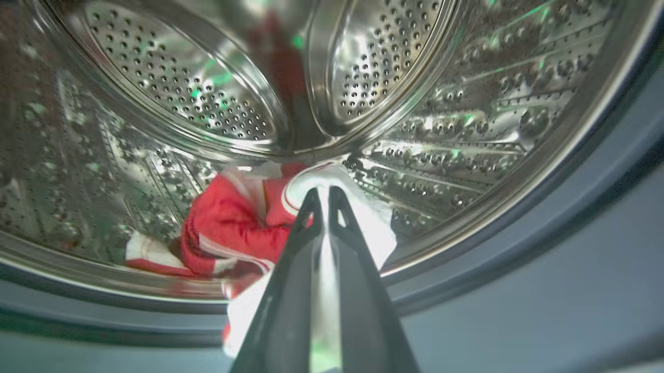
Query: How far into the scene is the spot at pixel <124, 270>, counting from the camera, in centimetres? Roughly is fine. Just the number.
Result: 19
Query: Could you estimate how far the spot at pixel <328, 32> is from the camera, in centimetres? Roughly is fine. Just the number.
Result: 36
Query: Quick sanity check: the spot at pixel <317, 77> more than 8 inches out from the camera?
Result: yes
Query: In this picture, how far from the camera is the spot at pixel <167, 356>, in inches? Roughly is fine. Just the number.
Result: 6
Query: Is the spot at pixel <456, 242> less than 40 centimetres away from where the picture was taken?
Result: yes
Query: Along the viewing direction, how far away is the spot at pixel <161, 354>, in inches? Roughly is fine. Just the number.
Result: 6
